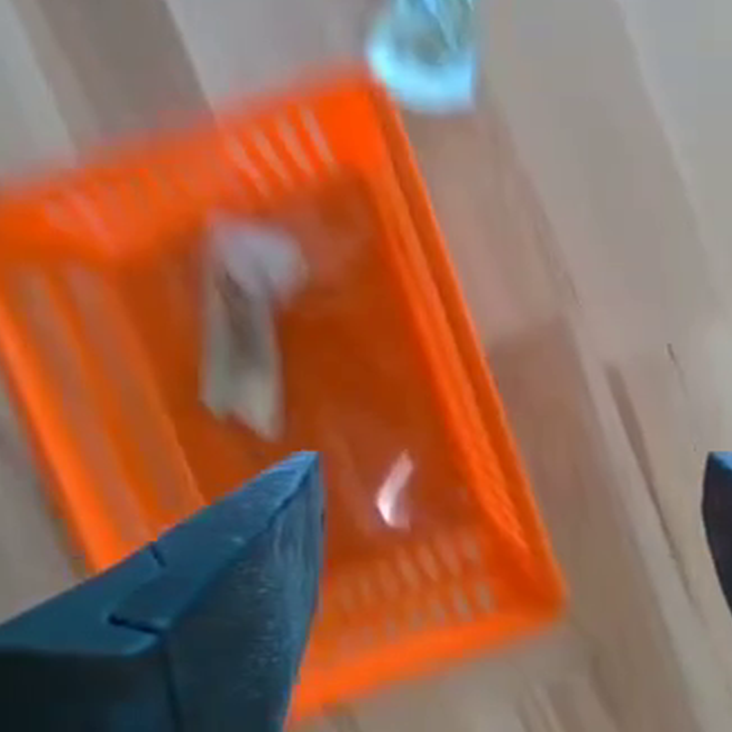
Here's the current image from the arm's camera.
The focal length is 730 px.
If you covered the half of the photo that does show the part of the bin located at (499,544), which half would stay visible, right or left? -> left
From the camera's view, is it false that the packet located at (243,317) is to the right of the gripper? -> yes
